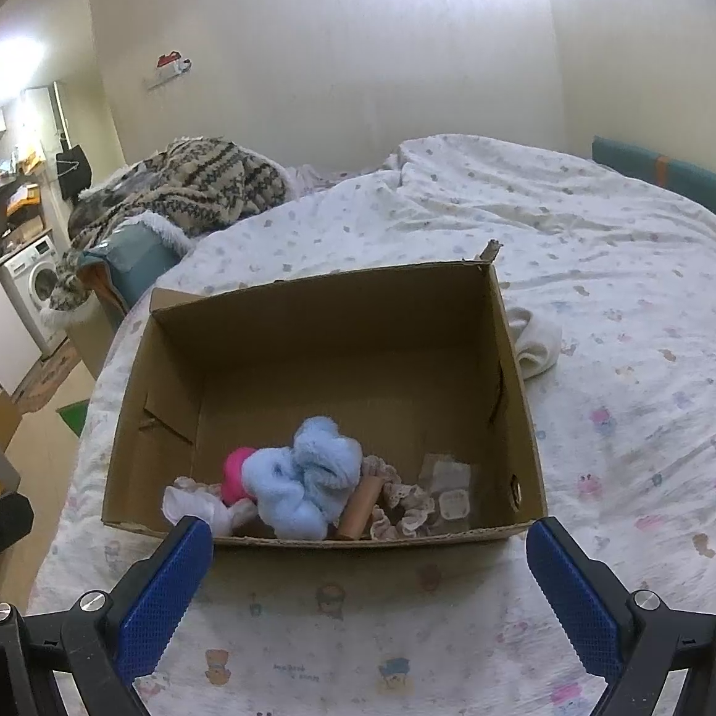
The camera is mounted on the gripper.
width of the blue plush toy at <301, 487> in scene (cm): 7.4
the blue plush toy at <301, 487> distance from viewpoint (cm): 22.6
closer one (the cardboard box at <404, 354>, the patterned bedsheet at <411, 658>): patterned bedsheet
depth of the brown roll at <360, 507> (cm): 24.5
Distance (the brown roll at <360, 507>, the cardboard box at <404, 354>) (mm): 155
